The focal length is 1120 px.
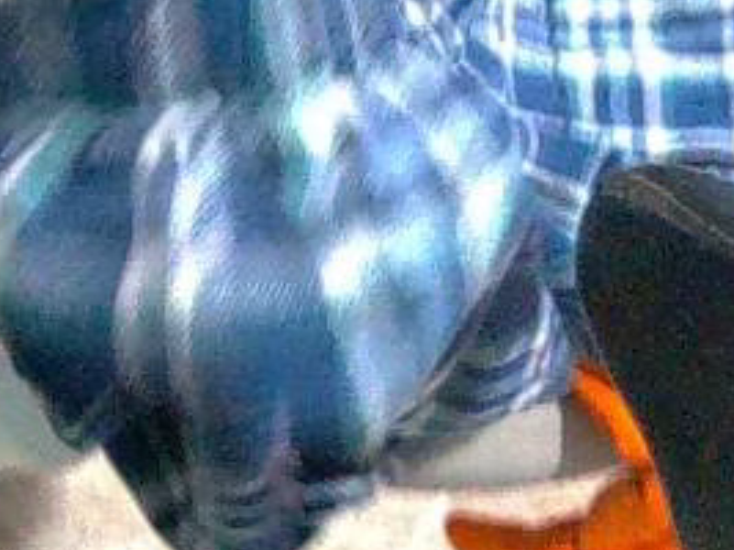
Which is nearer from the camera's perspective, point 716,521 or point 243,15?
point 243,15

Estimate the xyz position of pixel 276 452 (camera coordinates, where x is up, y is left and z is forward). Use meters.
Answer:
(-0.011, 0.006, 0.074)

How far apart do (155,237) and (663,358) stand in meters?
0.046

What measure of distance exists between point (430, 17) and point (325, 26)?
3.39 inches

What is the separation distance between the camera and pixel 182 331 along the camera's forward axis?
68mm

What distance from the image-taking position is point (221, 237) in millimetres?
69

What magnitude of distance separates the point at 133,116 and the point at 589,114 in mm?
117

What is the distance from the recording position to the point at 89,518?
75.6cm

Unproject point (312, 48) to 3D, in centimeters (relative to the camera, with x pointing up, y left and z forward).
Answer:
(1.4, 0.4, 6.9)

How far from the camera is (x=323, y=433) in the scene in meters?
0.073

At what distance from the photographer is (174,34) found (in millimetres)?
67

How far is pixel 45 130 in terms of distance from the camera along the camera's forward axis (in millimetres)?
73

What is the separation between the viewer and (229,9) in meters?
0.067

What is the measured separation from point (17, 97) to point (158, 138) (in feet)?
0.040

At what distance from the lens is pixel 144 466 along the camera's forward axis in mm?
83

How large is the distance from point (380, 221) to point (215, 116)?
12 millimetres

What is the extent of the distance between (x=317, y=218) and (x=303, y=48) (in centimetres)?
1.1

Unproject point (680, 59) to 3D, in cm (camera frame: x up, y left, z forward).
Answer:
(3.5, -4.9, 18.2)

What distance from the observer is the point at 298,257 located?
6.9 cm
